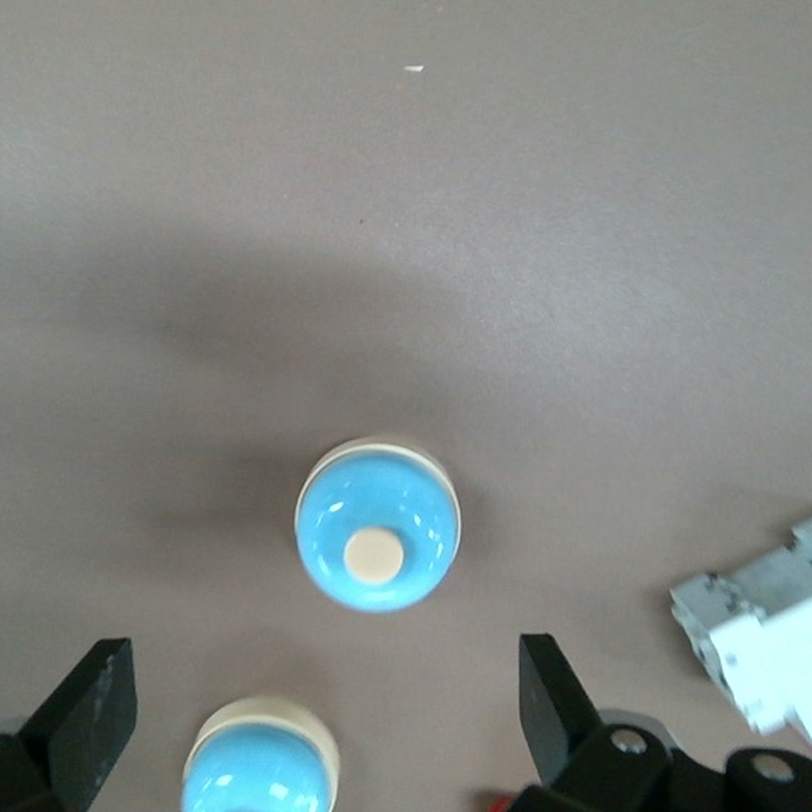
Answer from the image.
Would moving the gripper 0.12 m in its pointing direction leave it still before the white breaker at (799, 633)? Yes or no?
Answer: no
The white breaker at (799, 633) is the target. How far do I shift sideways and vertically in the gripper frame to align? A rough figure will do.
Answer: right by 15 cm, then down by 2 cm
